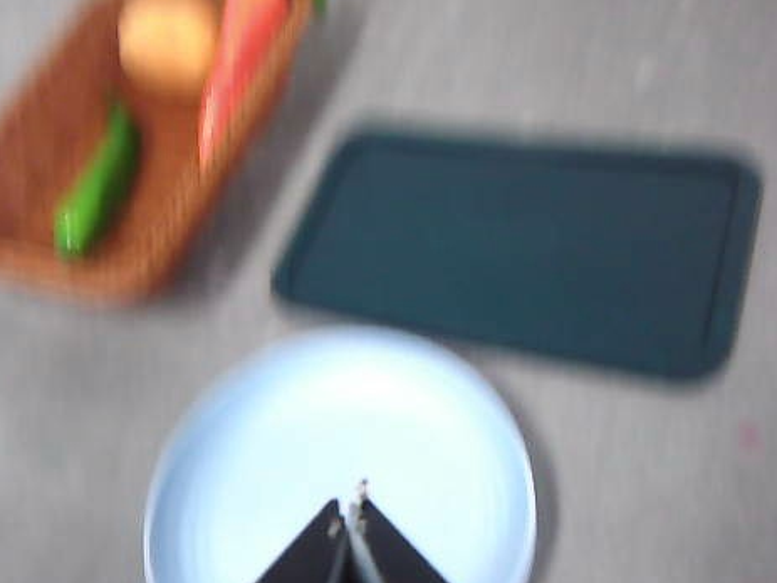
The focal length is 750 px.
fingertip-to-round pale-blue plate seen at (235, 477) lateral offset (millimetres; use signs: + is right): -64
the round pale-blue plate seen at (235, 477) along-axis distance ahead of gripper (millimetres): 270
